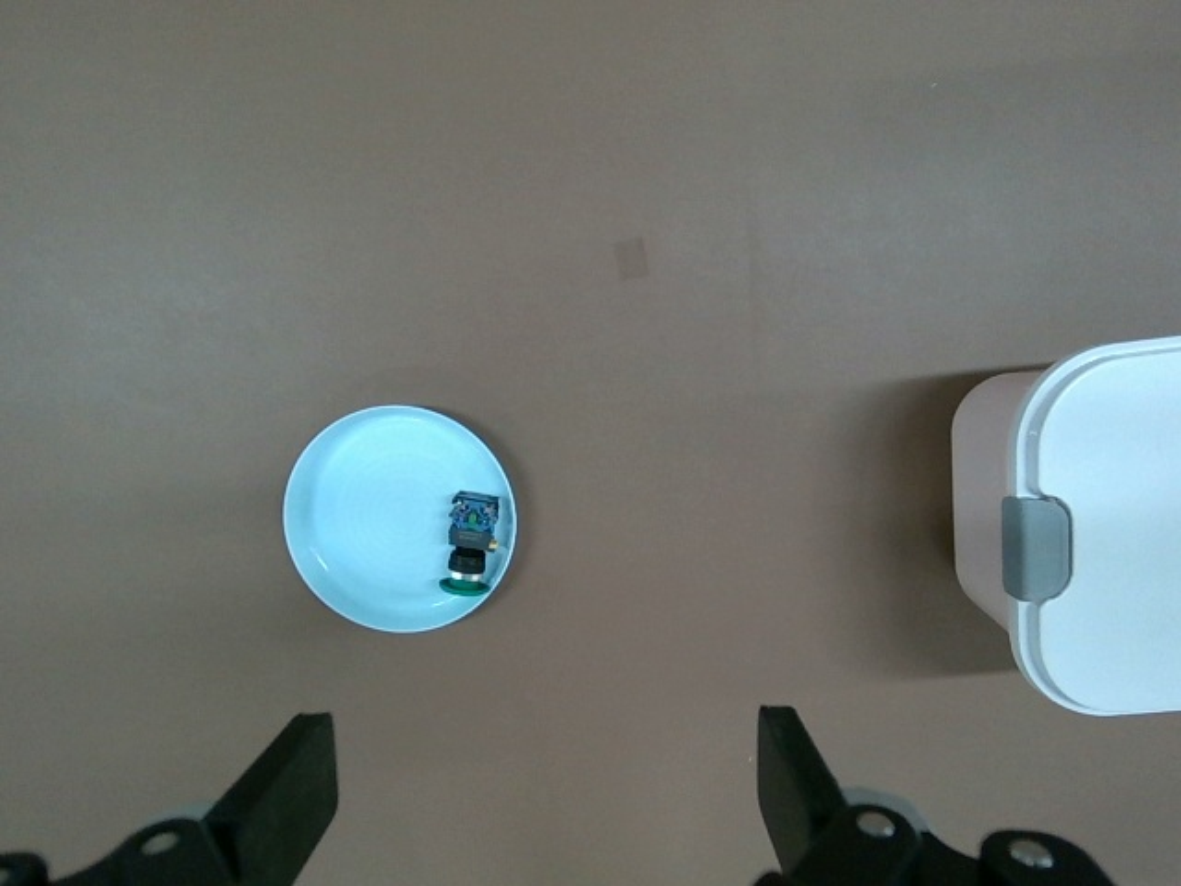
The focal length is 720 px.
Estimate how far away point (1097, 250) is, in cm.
56.1
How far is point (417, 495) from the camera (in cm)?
58.1
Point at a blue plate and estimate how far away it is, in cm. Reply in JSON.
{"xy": [353, 536], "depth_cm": 58.5}
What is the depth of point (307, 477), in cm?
57.1
